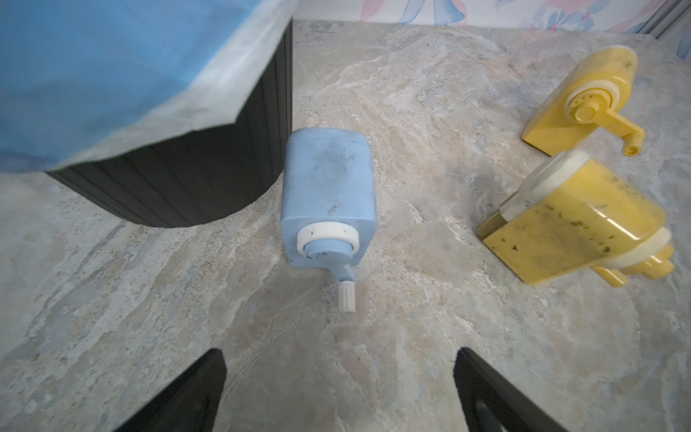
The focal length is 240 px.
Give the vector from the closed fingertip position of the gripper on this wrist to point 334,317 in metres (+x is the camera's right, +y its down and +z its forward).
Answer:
(-0.005, 0.016, 0.081)

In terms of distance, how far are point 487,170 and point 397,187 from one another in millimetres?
106

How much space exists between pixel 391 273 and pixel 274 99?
148 millimetres

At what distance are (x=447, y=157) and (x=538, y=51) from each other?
311mm

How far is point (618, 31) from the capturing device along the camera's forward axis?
49.6 centimetres

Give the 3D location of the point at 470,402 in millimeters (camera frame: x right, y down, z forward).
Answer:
(45, 59, 83)

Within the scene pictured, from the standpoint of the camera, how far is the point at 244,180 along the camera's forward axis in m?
0.183

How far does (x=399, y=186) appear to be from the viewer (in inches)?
9.31

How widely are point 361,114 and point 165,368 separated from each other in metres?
0.273

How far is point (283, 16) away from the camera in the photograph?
0.073 m

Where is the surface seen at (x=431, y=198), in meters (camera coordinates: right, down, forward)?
(0.088, -0.019, 0.234)

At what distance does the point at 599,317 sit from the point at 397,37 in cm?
39.2

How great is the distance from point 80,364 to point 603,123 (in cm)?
43.8

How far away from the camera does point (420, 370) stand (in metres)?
0.166

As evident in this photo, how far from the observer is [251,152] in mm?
168

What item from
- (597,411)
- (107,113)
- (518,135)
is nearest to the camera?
(107,113)

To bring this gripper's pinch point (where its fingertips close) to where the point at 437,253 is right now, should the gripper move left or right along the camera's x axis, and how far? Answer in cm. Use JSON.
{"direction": "right", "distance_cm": 8.3}

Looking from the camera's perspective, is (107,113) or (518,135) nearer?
(107,113)

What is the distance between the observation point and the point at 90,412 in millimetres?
139

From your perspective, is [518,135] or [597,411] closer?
[597,411]

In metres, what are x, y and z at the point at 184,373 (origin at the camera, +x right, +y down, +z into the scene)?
(-0.050, 0.046, 0.077)

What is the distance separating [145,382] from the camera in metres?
0.147

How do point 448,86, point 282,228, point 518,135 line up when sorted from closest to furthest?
point 282,228, point 518,135, point 448,86

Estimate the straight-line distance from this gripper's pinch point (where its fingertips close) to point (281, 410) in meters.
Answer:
0.087

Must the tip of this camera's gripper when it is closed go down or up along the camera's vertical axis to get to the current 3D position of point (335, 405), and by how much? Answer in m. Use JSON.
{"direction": "down", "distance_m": 0.059}

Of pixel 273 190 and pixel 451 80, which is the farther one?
pixel 451 80

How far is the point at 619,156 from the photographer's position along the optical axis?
29.4cm
